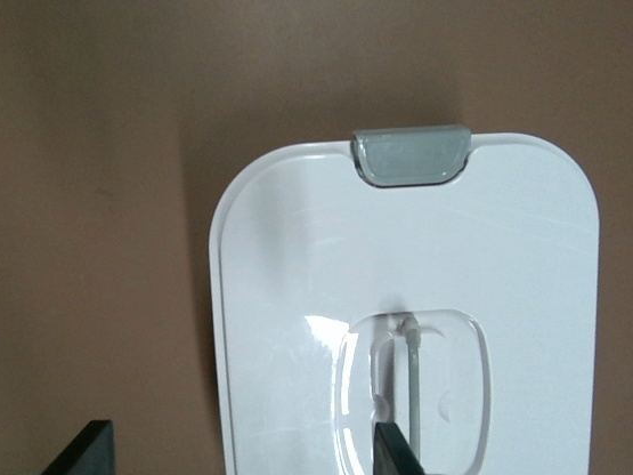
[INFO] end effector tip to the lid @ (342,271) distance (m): 0.128
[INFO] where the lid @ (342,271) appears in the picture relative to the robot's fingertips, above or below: above
